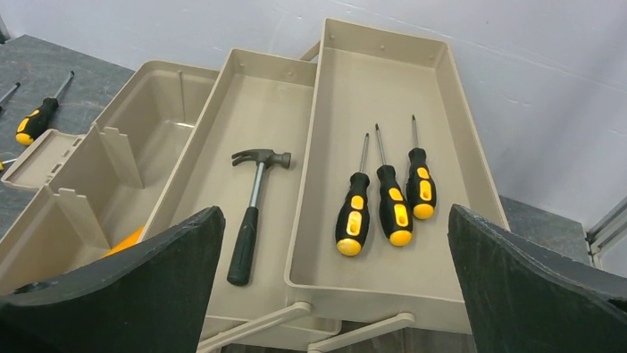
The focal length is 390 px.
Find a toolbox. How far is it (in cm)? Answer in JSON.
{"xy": [123, 178], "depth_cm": 51.9}
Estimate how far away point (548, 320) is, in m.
0.078
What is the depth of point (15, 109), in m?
0.607
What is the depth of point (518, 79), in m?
0.540
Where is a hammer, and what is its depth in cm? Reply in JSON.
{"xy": [265, 157], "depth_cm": 43.0}
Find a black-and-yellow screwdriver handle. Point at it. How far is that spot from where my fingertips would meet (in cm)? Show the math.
Where the fingertips would meet: pixel (335, 215), depth ≈ 14.9 cm
Black-and-yellow screwdriver handle: pixel (352, 226), depth ≈ 29.2 cm
Ahead = object depth - fingertip depth = 29.2 - 14.9 = 14.3 cm
Right of the fingertips ≈ 1.2 cm
Down from the fingertips ≈ 2.5 cm
Straight-line distance = √(ahead² + right² + down²) = √(14.3² + 1.2² + 2.5²) = 14.6 cm
